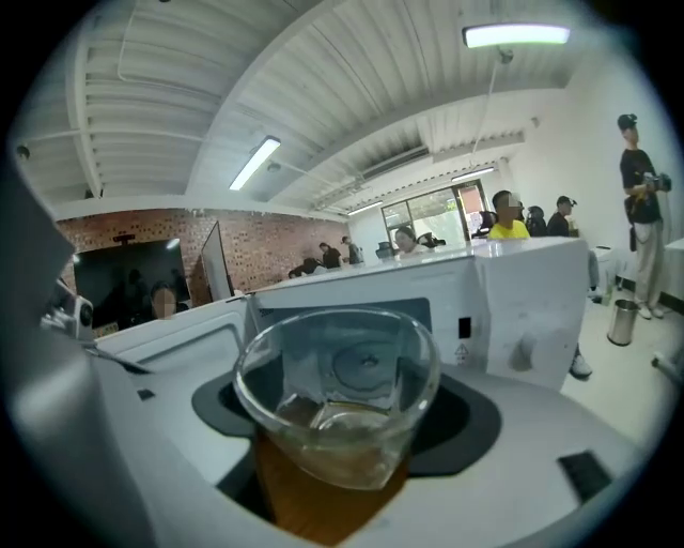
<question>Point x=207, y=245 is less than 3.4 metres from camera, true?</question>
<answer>Yes</answer>
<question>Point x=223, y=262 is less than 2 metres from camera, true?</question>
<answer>Yes</answer>
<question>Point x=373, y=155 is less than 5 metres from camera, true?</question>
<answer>Yes</answer>
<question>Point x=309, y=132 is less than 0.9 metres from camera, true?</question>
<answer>No</answer>
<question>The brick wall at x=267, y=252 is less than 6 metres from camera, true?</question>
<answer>Yes</answer>
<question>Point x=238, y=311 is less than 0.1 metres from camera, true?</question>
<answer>No</answer>
